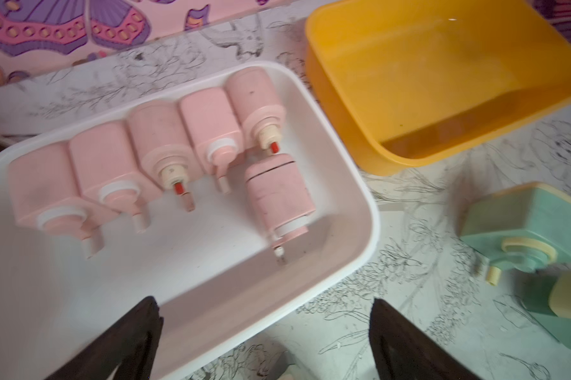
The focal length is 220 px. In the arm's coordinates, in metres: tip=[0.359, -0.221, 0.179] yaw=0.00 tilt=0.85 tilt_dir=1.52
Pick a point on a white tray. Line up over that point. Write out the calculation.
White tray: pixel (47, 299)
Where the gripper would land: (256, 290)
Gap right in the image ≈ -0.228 m
Gap up in the image ≈ -0.008 m
Image right, in the arm's axes = (cos(yaw), sin(yaw)) = (cos(0.00), sin(0.00)) = (1.000, 0.000)
Image up, in the arm's axes = (-sin(yaw), cos(yaw)) = (0.000, 1.000)
Move = gap right × image right + gap up × image up = -0.228 × (1.000, 0.000) + (-0.008) × (0.000, 1.000) = (-0.228, -0.008) m
Target = tip + move = (0.359, -0.221) + (-0.228, -0.008) = (0.131, -0.229) m
Length of the move = √((-0.228)² + (-0.008)²) = 0.228 m
Lined up already (within 0.02 m)? 0.228 ≥ 0.02, so no
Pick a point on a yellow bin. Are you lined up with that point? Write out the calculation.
Yellow bin: pixel (429, 75)
Where the gripper would land: (256, 290)
Gap right in the image ≈ 0.281 m
Gap up in the image ≈ 0.303 m
Image right, in the arm's axes = (cos(yaw), sin(yaw)) = (cos(0.00), sin(0.00)) = (1.000, 0.000)
Image up, in the arm's axes = (-sin(yaw), cos(yaw)) = (0.000, 1.000)
Move = gap right × image right + gap up × image up = 0.281 × (1.000, 0.000) + 0.303 × (0.000, 1.000) = (0.281, 0.303) m
Target = tip + move = (0.359, -0.221) + (0.281, 0.303) = (0.640, 0.082) m
Length of the move = √(0.281² + 0.303²) = 0.413 m
Lined up (within 0.02 m)? 0.413 ≥ 0.02, so no
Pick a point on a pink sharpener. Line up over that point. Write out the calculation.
Pink sharpener: pixel (113, 184)
Where the gripper would land: (256, 290)
Gap right in the image ≈ -0.135 m
Gap up in the image ≈ 0.089 m
Image right, in the arm's axes = (cos(yaw), sin(yaw)) = (cos(0.00), sin(0.00)) = (1.000, 0.000)
Image up, in the arm's axes = (-sin(yaw), cos(yaw)) = (0.000, 1.000)
Move = gap right × image right + gap up × image up = -0.135 × (1.000, 0.000) + 0.089 × (0.000, 1.000) = (-0.135, 0.089) m
Target = tip + move = (0.359, -0.221) + (-0.135, 0.089) = (0.224, -0.132) m
Length of the move = √((-0.135)² + 0.089²) = 0.162 m
Lined up already (within 0.02 m)? 0.162 ≥ 0.02, so no
